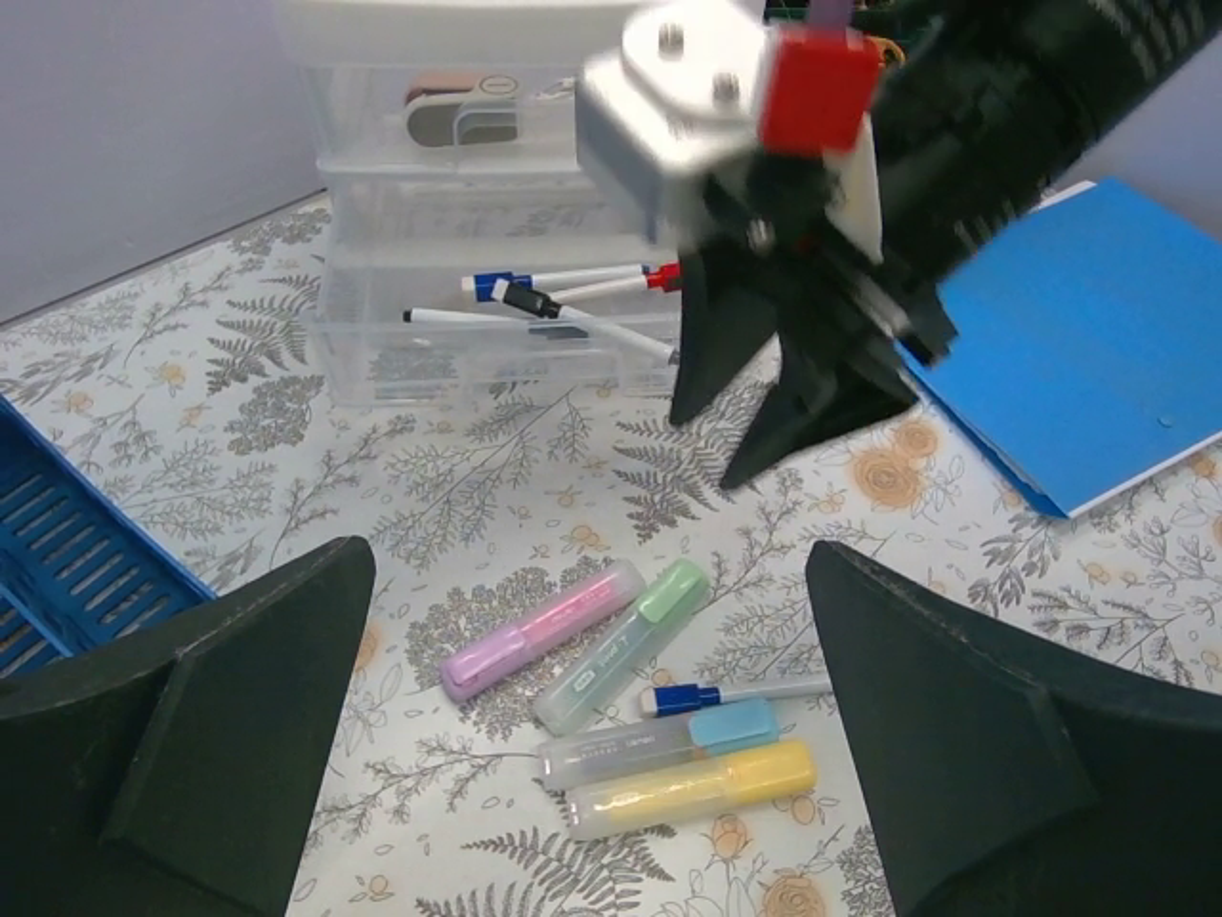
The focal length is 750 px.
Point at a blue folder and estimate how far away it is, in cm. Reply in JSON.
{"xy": [1079, 377], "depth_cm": 50.8}
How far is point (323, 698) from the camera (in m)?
0.12
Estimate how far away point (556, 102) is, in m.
0.40
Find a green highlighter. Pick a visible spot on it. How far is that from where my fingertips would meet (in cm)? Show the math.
Where the fingertips would meet: pixel (589, 556), depth ≈ 14.9 cm
Green highlighter: pixel (652, 621), depth ≈ 39.2 cm
Forward = object depth − fingertip depth = 39.2 − 14.9 = 24.3 cm
Right of the fingertips ≈ 3.1 cm
Down from the fingertips ≈ 6.4 cm
Straight-line distance = √(forward² + right² + down²) = √(24.3² + 3.1² + 6.4²) = 25.3 cm
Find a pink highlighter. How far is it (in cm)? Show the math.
Pixel: (520, 640)
Edge pixels: (444, 686), (639, 573)
Apparent span = √((639 − 444)² + (686 − 573)²) = 225 px
Physical span ≈ 11.8 cm
Depth = focal length × physical span / apparent span = 750 × 11.8 / 225 = 39.3 cm
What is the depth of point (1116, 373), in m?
0.51
